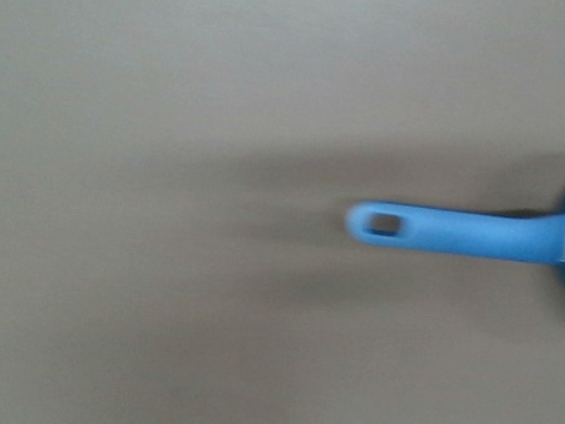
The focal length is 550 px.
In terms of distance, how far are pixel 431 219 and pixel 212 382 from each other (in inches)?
10.54

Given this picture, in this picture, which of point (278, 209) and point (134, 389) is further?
point (134, 389)

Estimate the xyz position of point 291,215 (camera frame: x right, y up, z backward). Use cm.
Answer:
(0.8, -0.4, -46.0)

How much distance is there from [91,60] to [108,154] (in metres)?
0.070

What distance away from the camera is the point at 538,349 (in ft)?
1.573

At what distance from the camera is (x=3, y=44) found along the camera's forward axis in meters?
0.437

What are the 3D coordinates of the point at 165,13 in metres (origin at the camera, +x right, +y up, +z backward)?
(-0.082, 0.142, -0.424)

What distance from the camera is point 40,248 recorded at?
18.92 inches

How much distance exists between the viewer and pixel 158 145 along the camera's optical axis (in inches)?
17.74

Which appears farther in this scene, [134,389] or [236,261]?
[134,389]

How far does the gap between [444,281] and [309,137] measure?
0.170 meters

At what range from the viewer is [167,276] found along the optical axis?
48.1cm

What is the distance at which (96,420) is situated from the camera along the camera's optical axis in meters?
0.525

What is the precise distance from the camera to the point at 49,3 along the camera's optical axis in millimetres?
427

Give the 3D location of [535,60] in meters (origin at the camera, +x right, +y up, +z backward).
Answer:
(0.195, 0.117, -0.414)

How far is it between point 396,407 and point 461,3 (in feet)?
1.165

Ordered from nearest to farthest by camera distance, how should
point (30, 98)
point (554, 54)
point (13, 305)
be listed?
1. point (554, 54)
2. point (30, 98)
3. point (13, 305)

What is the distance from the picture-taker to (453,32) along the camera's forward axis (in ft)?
1.354

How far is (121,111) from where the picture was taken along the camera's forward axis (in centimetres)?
44.5

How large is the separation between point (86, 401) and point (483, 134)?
0.426 metres

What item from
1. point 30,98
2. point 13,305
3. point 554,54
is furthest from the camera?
point 13,305

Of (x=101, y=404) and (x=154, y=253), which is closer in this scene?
(x=154, y=253)

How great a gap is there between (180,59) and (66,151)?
116 millimetres
